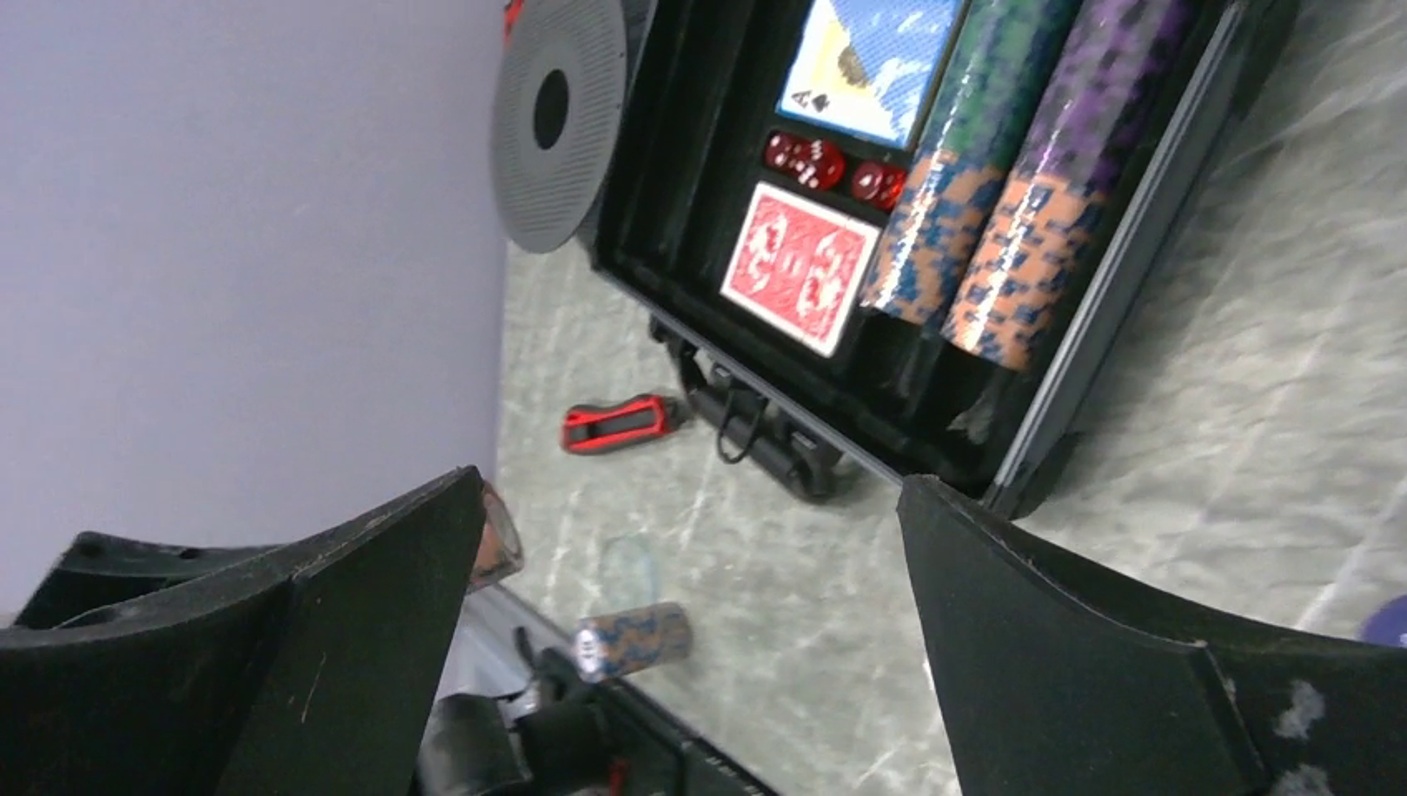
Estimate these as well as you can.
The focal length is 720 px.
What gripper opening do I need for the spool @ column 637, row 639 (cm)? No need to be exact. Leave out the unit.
4
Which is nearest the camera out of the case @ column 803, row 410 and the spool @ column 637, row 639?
case
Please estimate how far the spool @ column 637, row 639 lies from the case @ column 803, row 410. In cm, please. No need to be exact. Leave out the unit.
21
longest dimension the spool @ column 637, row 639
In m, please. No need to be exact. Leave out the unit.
0.08
